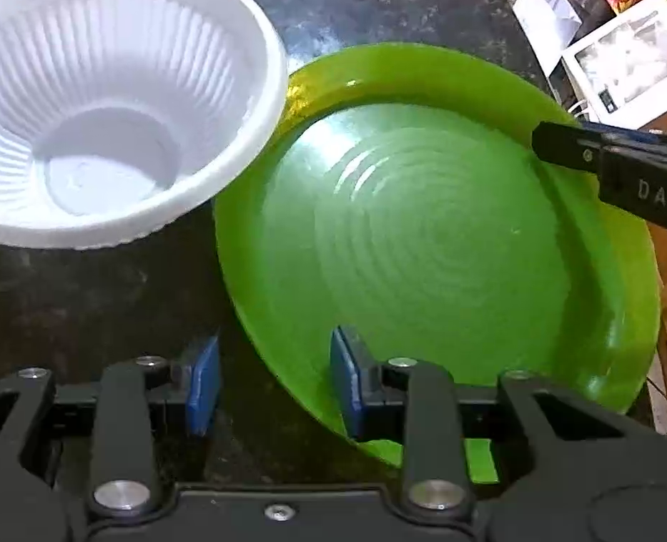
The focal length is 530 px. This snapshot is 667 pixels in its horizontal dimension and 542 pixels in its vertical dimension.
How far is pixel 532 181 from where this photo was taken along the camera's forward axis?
22.9 centimetres

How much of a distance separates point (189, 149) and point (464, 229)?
111 millimetres

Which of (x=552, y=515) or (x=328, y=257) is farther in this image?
(x=328, y=257)

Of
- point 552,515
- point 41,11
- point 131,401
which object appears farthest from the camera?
point 41,11

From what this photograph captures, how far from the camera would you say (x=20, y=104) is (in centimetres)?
17.5

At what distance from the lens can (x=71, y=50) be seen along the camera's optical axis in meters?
0.179

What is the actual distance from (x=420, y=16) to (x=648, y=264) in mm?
188

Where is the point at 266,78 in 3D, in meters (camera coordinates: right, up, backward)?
(-0.020, 0.059, -0.156)

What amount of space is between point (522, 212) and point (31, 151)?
203 mm

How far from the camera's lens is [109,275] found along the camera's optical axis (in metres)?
0.180

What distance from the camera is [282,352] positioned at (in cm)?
17.0

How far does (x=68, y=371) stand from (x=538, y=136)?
22.2cm

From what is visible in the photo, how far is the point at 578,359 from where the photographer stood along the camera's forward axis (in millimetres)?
189

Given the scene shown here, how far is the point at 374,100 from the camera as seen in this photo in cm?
22.8

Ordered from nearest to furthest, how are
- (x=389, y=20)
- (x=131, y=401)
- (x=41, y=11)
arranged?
(x=131, y=401)
(x=41, y=11)
(x=389, y=20)

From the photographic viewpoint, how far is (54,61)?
17.8 centimetres

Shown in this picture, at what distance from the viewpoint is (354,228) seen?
0.638ft

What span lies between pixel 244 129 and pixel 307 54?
0.125m

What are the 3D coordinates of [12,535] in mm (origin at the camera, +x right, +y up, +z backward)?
(-36, -32, -49)

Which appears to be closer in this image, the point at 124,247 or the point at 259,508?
the point at 259,508

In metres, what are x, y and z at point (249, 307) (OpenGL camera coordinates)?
(-0.026, -0.012, -0.168)

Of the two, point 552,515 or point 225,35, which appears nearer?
point 552,515
